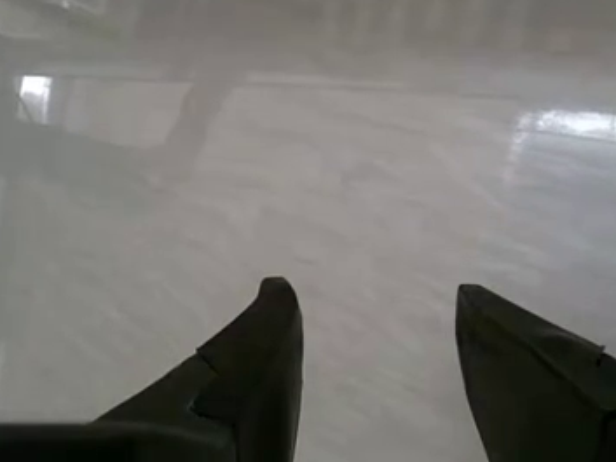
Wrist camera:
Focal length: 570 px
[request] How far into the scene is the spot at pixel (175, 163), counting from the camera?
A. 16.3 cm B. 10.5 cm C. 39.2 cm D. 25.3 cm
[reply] D.
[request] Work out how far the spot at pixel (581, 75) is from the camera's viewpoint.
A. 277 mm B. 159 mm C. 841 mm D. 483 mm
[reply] B.
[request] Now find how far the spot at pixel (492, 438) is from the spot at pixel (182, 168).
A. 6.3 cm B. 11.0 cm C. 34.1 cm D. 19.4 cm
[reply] D.
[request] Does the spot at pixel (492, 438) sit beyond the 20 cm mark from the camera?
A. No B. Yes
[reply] A.
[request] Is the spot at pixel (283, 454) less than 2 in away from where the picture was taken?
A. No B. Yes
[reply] A.
